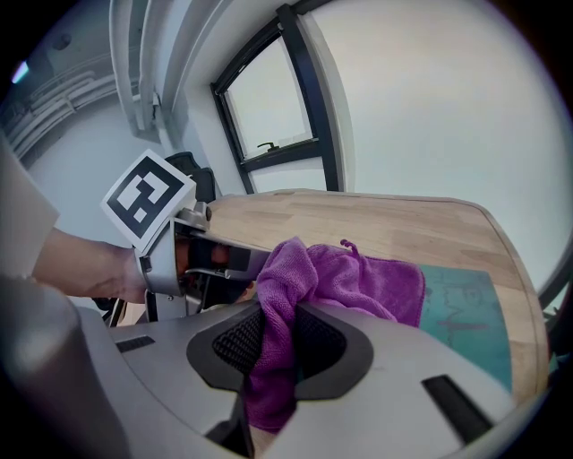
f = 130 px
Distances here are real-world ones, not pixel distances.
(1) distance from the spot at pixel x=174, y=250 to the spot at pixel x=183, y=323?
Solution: around 1.8 inches
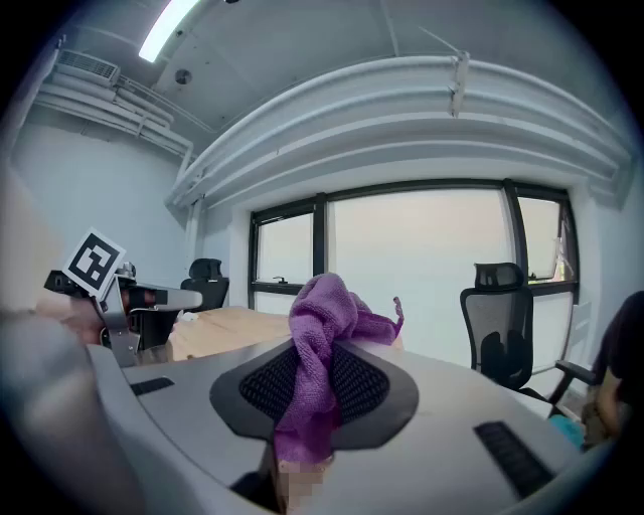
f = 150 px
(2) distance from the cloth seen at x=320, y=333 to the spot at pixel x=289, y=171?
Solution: around 51.6 inches
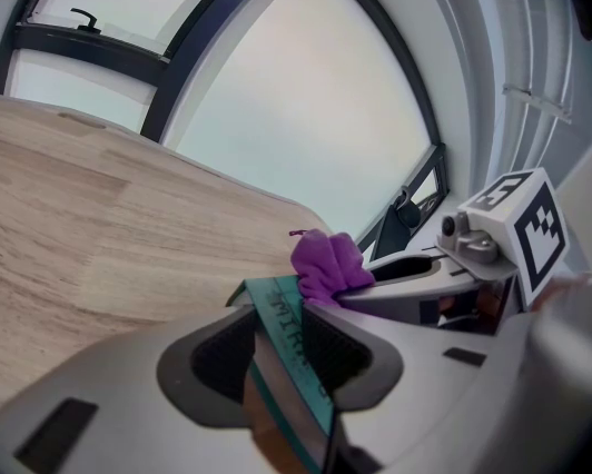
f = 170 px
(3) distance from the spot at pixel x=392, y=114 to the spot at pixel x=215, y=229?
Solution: around 46.2 inches
